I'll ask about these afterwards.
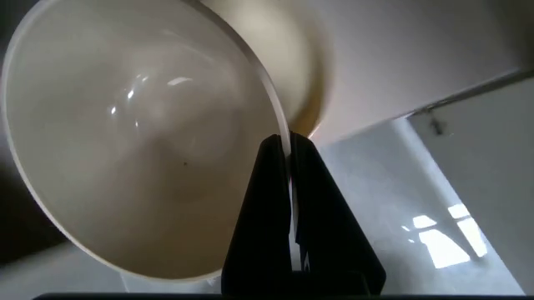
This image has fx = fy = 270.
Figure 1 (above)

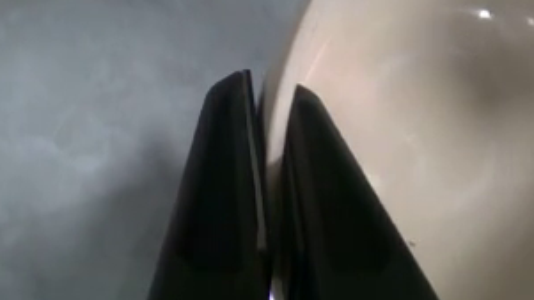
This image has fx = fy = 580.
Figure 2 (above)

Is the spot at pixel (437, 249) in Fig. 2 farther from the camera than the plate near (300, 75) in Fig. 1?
No
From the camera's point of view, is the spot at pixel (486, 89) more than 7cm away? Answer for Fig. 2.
Yes
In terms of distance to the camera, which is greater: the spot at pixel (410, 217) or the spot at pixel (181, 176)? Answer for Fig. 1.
The spot at pixel (410, 217)
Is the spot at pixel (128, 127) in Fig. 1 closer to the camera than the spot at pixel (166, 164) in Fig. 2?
Yes
